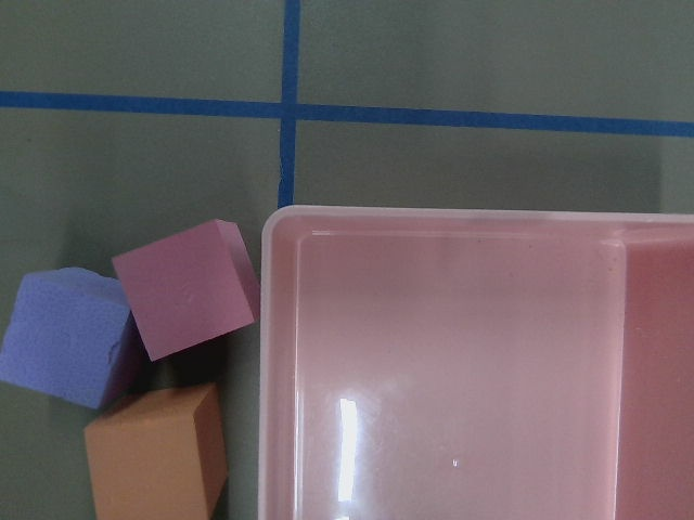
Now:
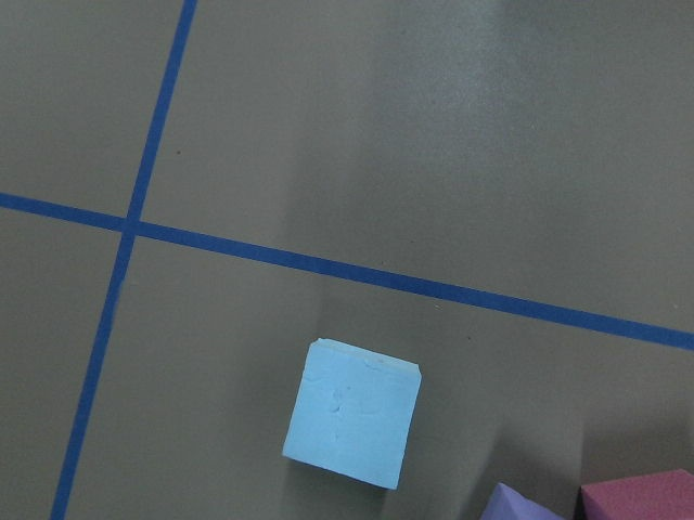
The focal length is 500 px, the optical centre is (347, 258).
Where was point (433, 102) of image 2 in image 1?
out of view
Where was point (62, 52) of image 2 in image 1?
out of view
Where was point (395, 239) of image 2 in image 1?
out of view
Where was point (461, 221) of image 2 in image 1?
[10, 23]
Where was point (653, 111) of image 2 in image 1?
out of view
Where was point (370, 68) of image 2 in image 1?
out of view
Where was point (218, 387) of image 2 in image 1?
out of view
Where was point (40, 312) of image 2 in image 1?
out of view
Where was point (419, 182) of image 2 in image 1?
out of view
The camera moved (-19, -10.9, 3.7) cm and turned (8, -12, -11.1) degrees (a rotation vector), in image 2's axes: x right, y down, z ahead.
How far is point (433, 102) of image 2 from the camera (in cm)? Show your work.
Match in image 1: out of view, so can't triangulate
Depth by eye ~ 34.4 cm
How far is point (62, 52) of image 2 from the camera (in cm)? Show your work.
Match in image 1: out of view, so can't triangulate
Depth by eye ~ 39.6 cm
